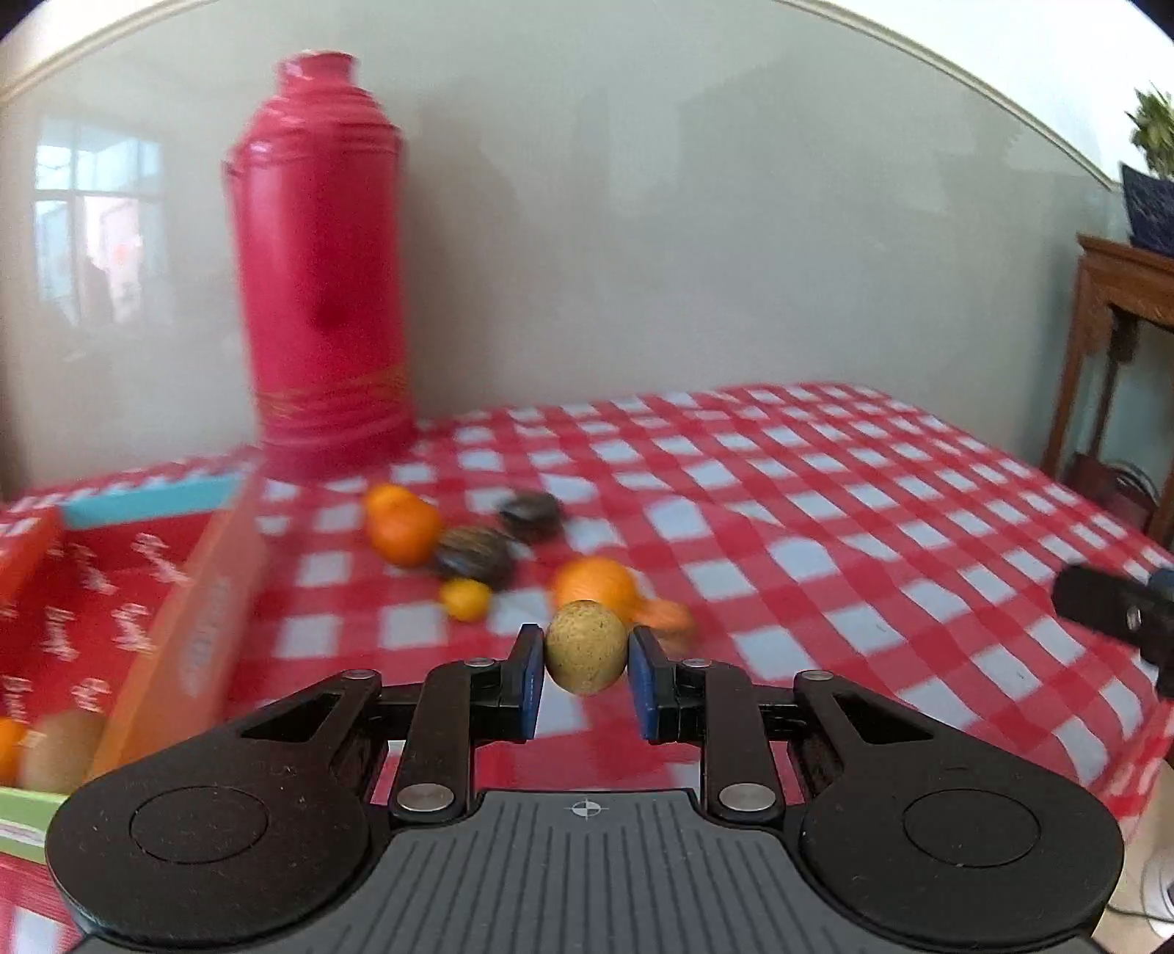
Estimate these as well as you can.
### Would the tall red thermos flask seen at (312,170) survive a crop that discards the left half of the image?
A: yes
B: no
B: no

### Suppose the planner mirrors the frame horizontally. Which side, right or left, holds the tall red thermos flask seen at (312,170)?
A: right
B: left
A: right

